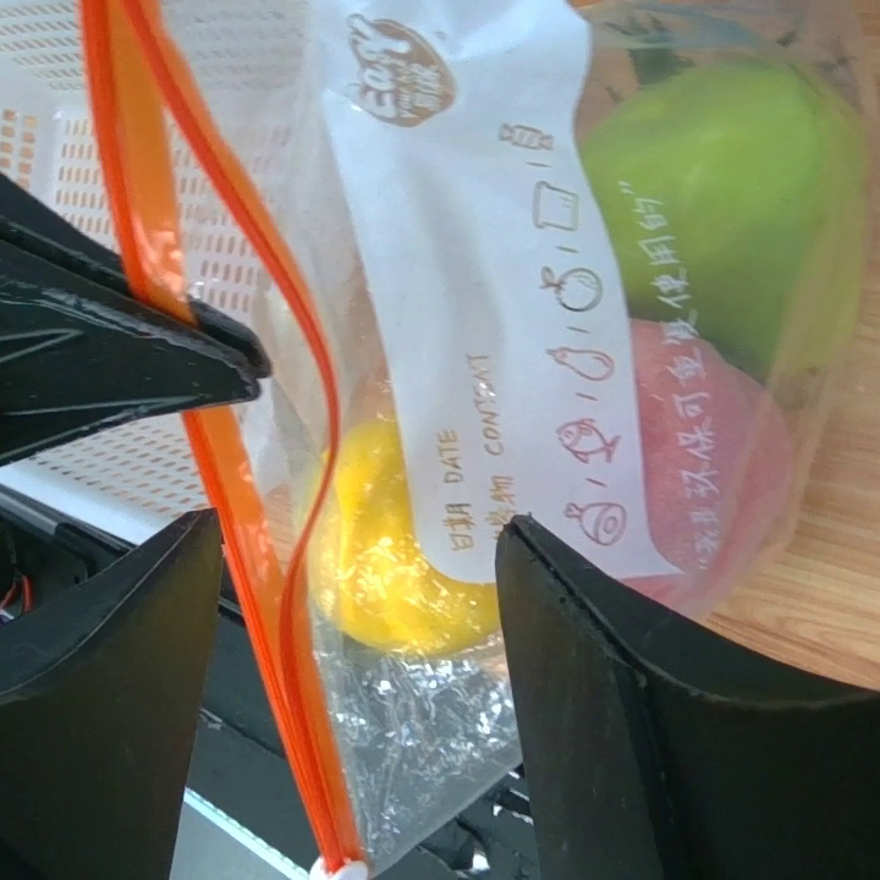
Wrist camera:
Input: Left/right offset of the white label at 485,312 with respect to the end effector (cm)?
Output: Estimate: 2.8 cm to the right.
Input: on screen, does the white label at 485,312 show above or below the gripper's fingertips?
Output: The white label at 485,312 appears above the gripper's fingertips in the frame.
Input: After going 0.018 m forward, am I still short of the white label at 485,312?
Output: yep
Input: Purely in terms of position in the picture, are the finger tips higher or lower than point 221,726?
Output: The finger tips are higher in the picture.
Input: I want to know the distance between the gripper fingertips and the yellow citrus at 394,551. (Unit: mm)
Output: Approximately 44 mm.
